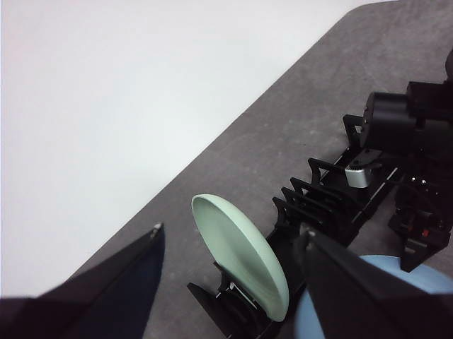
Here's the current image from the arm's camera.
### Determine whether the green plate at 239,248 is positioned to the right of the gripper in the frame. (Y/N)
Y

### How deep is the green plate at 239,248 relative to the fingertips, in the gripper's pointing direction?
0.304 m

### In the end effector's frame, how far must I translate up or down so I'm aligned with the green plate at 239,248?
0.215 m down

